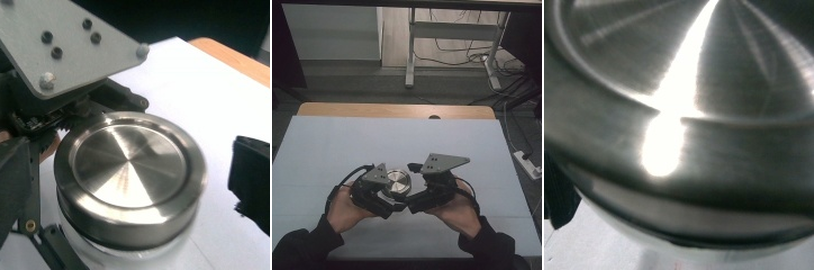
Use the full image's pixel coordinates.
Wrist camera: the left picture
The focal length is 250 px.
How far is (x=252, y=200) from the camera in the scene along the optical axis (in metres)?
0.092

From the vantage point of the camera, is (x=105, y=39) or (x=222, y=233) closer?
(x=105, y=39)

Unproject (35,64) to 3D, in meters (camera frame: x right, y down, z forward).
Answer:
(-0.038, -0.027, 0.090)

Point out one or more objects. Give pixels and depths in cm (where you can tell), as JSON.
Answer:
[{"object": "jar", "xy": [123, 253]}, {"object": "brushed metal lid", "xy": [131, 163], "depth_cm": 11.7}]

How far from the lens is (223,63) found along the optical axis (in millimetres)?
530

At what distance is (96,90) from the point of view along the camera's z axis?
16.4 cm

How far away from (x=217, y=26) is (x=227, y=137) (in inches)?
49.01

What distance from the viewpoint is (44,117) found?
0.134 m

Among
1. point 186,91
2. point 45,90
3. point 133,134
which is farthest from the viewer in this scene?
point 186,91

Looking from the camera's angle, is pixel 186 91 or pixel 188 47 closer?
pixel 186 91

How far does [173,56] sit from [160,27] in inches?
26.34

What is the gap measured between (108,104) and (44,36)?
0.082 m

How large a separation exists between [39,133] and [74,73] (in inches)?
2.14

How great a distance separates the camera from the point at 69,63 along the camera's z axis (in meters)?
0.098

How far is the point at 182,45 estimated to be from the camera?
0.587m

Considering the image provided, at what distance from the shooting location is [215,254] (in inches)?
10.09

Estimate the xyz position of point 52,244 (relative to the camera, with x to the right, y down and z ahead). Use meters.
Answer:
(-0.042, 0.056, 0.121)

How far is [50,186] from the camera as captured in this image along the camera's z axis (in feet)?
1.001
